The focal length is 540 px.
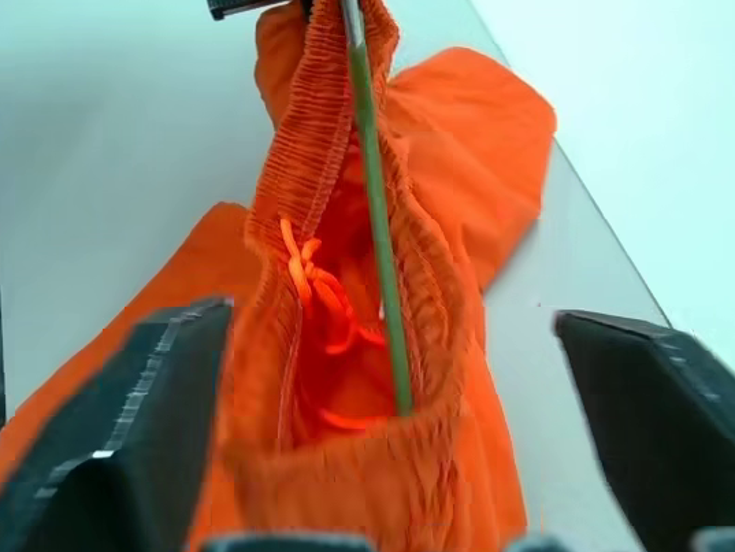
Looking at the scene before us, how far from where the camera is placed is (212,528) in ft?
0.63

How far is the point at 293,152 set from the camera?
0.19 m

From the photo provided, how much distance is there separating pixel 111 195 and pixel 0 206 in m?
0.06

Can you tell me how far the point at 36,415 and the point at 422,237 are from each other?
7.89 inches

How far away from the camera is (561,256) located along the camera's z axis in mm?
333

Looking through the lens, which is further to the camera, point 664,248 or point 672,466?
point 664,248

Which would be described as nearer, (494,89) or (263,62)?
(263,62)

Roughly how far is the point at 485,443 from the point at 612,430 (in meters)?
0.16

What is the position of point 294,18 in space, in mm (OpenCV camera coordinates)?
(-32, -115, 242)

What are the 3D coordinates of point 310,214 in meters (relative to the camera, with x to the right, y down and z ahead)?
(-0.020, -0.022, 0.189)

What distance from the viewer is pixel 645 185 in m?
0.38

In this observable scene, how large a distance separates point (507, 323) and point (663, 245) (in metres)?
0.13

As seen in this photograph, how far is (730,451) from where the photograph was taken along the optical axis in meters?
0.06

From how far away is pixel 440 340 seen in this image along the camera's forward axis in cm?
14.7

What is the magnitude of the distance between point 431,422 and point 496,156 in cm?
25.0

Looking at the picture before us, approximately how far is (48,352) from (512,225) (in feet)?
0.85

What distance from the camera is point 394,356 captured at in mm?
149

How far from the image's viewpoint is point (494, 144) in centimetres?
35.1

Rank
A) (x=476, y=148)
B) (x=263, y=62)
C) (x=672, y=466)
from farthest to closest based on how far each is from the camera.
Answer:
(x=476, y=148), (x=263, y=62), (x=672, y=466)

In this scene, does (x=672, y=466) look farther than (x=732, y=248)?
No

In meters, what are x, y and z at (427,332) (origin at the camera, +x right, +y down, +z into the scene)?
(0.017, 0.016, 0.150)

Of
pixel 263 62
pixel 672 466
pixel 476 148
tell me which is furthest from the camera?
pixel 476 148

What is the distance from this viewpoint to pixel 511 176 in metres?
0.34
